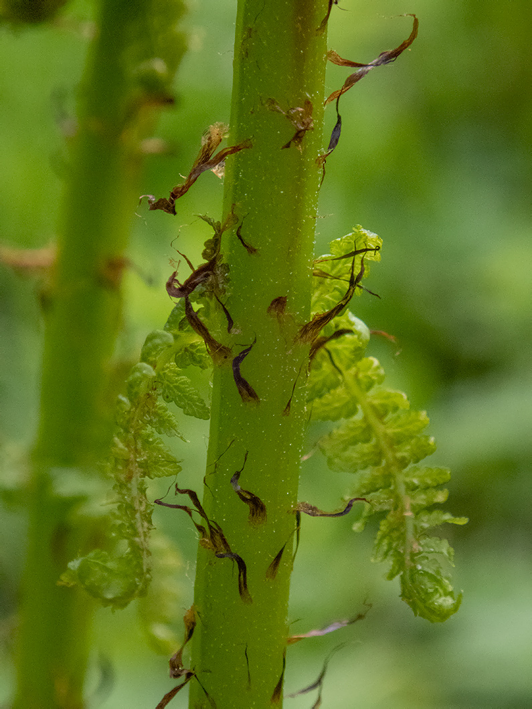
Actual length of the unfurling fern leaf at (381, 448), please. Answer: 3 centimetres.
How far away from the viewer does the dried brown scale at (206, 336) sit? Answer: 8 centimetres.
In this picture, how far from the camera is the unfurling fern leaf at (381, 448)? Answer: 9 centimetres.
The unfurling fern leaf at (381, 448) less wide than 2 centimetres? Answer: Yes.
